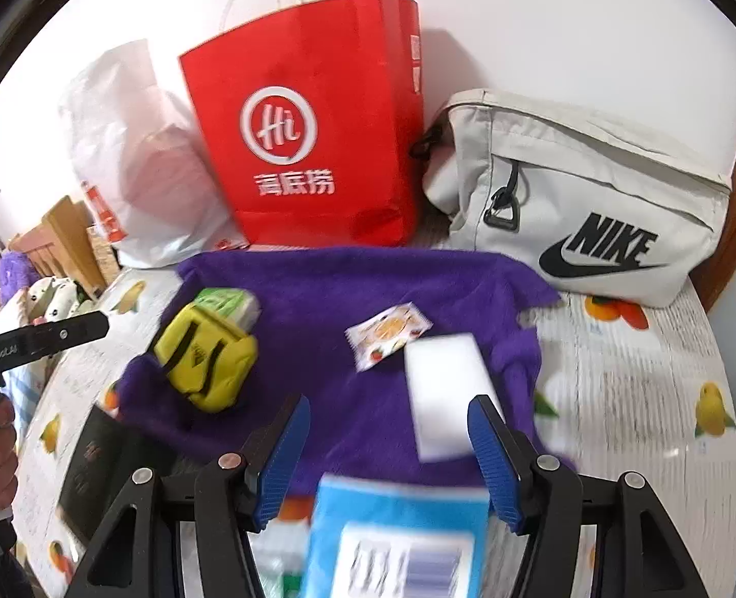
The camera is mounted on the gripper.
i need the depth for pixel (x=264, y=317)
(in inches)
approx. 11.9 in
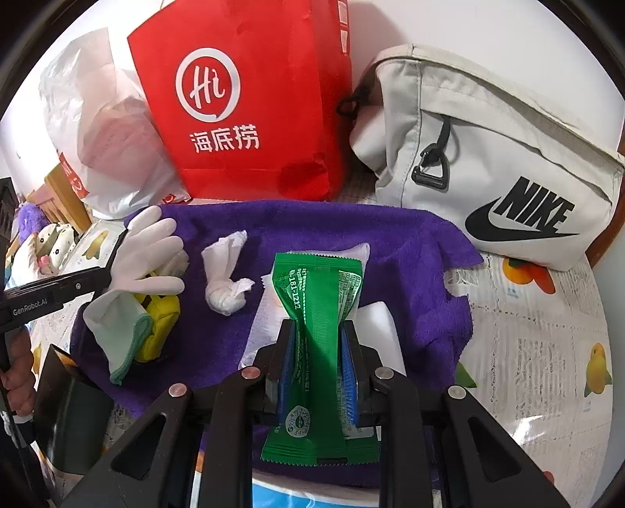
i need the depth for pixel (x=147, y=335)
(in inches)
approx. 5.6 in
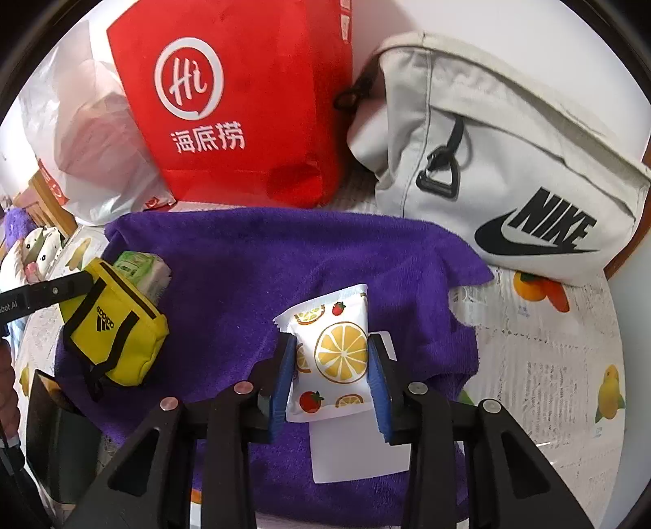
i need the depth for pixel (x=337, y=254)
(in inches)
approx. 8.0 in
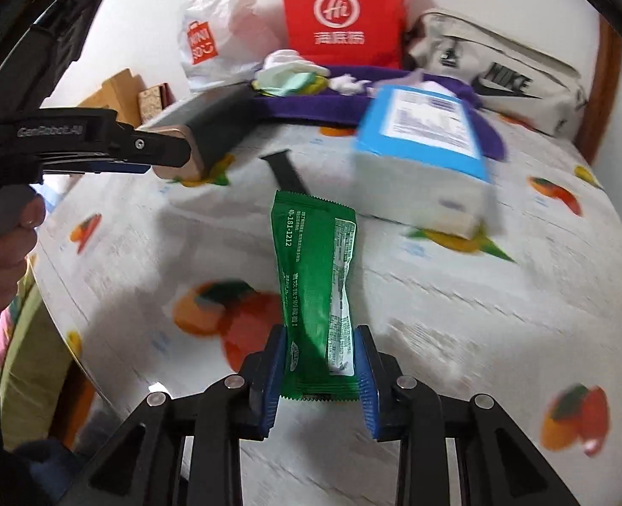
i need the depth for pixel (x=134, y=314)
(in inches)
approx. 5.9 in
